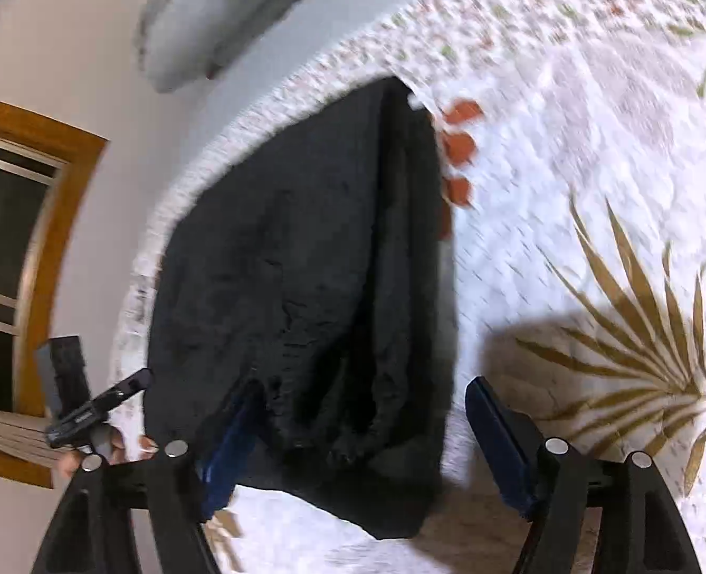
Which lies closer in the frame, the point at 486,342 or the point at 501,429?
the point at 501,429

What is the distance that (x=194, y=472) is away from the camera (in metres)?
0.065

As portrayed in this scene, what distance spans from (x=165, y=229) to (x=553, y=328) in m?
0.720

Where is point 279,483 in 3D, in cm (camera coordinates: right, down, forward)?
(-3.5, 9.2, 13.1)

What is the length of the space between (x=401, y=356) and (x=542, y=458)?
0.241 feet

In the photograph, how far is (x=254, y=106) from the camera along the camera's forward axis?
0.448m

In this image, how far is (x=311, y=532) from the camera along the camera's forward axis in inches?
5.96

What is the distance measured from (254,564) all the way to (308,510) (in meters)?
0.102

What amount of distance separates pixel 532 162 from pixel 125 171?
170.6 centimetres

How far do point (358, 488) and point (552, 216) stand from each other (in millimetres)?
139

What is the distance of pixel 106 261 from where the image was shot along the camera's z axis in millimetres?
1177

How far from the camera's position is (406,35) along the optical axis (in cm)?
22.4

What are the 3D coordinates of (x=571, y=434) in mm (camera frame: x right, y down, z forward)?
(74, 50, 84)

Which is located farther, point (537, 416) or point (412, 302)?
point (412, 302)

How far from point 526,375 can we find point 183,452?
0.114 m

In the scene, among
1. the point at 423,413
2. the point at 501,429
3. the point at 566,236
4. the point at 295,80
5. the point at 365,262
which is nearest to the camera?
the point at 501,429

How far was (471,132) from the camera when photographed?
0.506 ft

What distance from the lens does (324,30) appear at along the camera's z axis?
1.191 feet

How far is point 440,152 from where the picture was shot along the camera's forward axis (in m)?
0.167

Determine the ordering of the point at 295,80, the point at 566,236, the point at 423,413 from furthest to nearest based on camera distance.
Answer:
the point at 295,80 → the point at 423,413 → the point at 566,236

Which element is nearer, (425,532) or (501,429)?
(501,429)

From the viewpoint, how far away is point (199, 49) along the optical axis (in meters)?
0.707

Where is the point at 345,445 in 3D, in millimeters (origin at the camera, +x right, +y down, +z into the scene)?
(-3, 65, 123)
